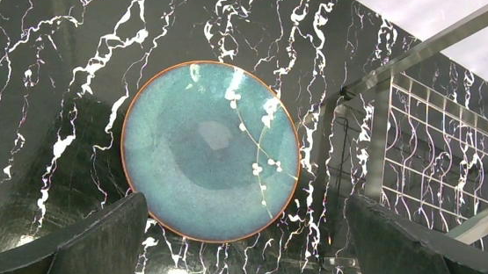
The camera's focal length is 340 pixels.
What is the current distance between the fingertips and the plate at (210, 151)?
[A] 47.7 cm [B] 27.0 cm
B
